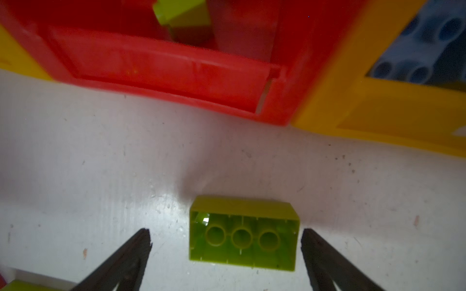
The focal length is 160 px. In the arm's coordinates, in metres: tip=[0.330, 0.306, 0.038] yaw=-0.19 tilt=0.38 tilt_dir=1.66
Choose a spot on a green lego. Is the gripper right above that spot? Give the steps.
Green lego: pixel (241, 231)
Spot straight below the gripper: (223, 231)
Error right in the picture ≈ 0.011 m
Error up in the picture ≈ -0.002 m
Picture right, in the arm's axes = (cos(yaw), sin(yaw)) = (cos(-0.19), sin(-0.19)) = (0.982, -0.189)
Picture up, in the arm's axes = (-sin(yaw), cos(yaw)) = (0.189, 0.982)
Move = error right × picture right + error up × picture up = 0.011 × (0.982, -0.189) + (-0.002) × (0.189, 0.982) = (0.010, -0.004) m
Target = tip + move = (0.330, 0.306) + (0.010, -0.004) = (0.340, 0.302) m
Distance to move = √(0.010² + (-0.004)²) = 0.011 m
Lined up (within 0.02 m)? 0.011 < 0.02, so yes
